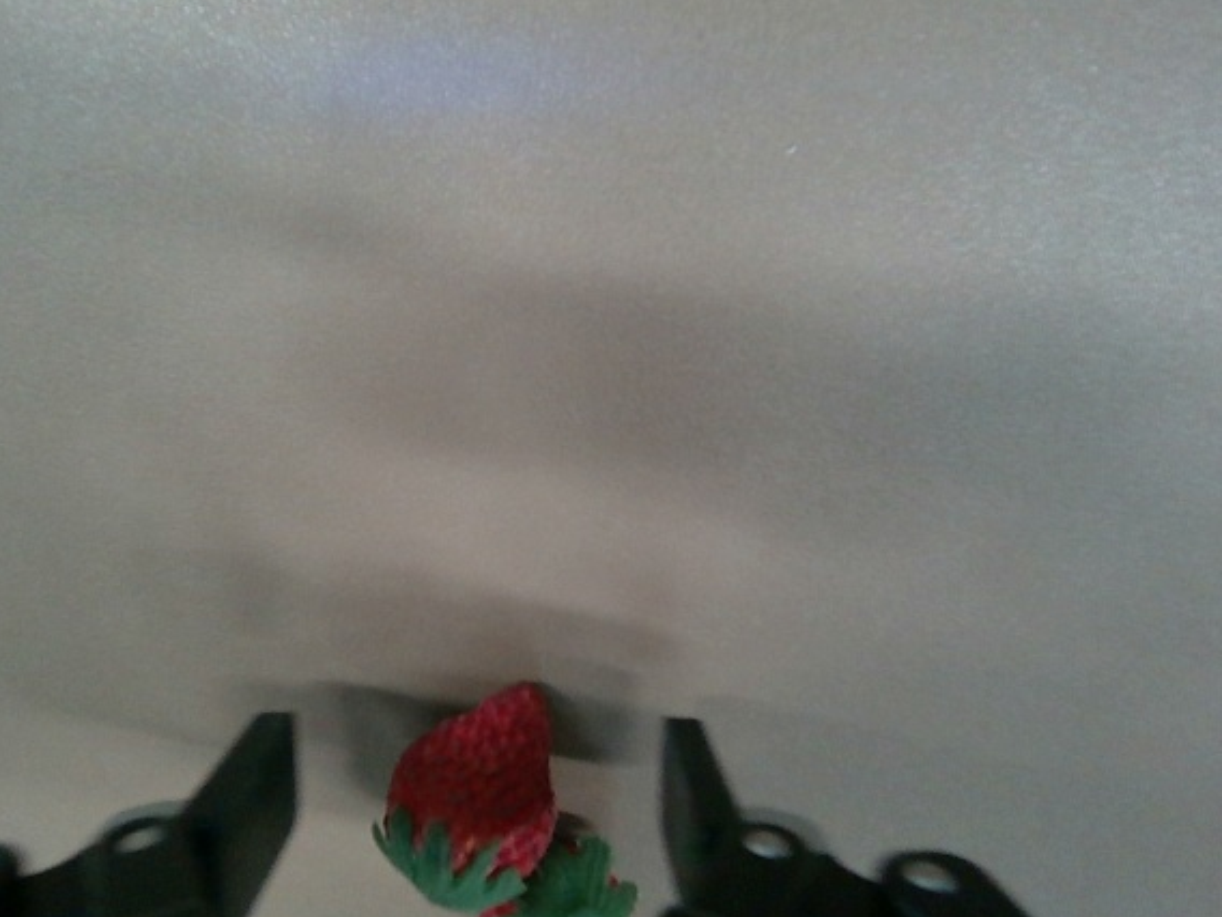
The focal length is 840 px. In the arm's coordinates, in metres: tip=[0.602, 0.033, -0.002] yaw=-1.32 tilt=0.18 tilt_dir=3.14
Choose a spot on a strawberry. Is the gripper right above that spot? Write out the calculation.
Strawberry: pixel (470, 801)
Spot straight below the gripper: (484, 752)
Offset right in the image ≈ 0.000 m
Offset up in the image ≈ 0.005 m, ignoring height (the point only appears below the landing spot because of the viewpoint)
Image right, in the arm's axes = (cos(yaw), sin(yaw)) = (cos(-1.32), sin(-1.32)) = (0.248, -0.969)
Image up, in the arm's axes = (-sin(yaw), cos(yaw)) = (0.969, 0.248)
Move = offset right × image right + offset up × image up = 0.000 × (0.248, -0.969) + 0.005 × (0.969, 0.248) = (0.005, 0.001) m
Goal = tip + move = (0.602, 0.033) + (0.005, 0.001) = (0.607, 0.034) m
Length of the move = √(0.005² + 0.001²) = 0.005 m
Lined up (within 0.02 m)? 0.005 < 0.02, so yes
